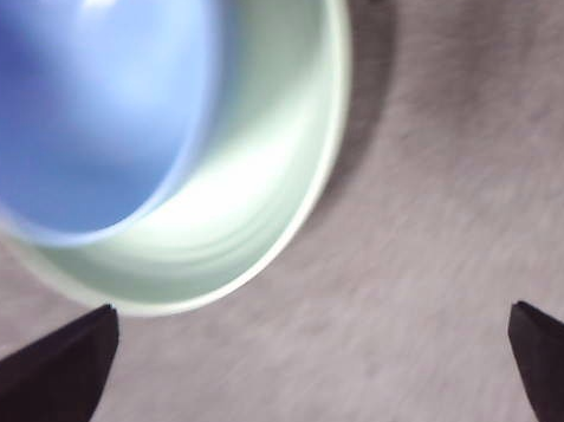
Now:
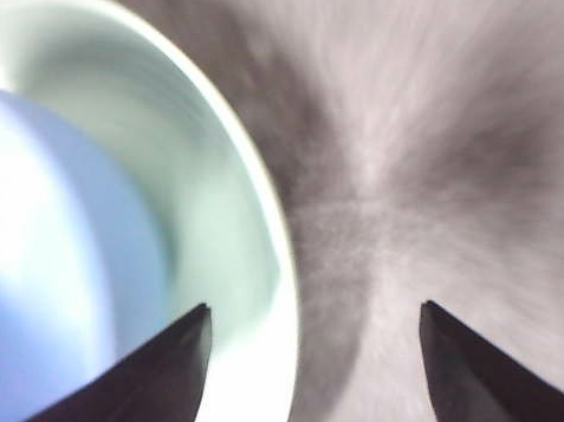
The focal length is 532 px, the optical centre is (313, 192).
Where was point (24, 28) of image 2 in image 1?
out of view
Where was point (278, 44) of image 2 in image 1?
out of view
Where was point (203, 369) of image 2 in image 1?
on the gripper
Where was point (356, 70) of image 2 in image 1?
out of view
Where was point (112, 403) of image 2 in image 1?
on the gripper
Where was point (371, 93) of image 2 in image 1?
out of view
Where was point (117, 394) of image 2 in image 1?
on the gripper
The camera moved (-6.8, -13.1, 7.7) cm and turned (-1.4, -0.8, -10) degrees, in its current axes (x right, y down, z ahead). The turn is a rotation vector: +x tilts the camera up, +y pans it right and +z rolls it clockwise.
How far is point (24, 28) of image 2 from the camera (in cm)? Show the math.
Same point in image 1: out of view, so can't triangulate
Depth ~ 19.3 cm
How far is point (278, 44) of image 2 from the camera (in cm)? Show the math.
Same point in image 1: out of view, so can't triangulate
Depth ~ 15.6 cm
